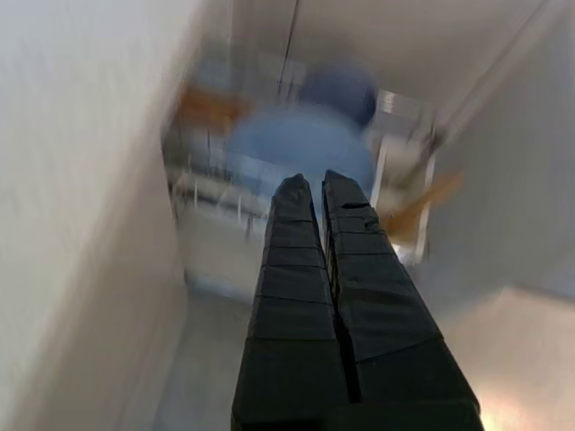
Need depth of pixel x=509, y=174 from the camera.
Roughly 539 mm from the viewpoint.
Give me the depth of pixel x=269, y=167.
Roughly 621 mm from the viewpoint.
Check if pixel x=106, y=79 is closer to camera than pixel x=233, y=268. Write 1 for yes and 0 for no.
1
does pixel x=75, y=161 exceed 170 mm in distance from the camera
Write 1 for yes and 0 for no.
1
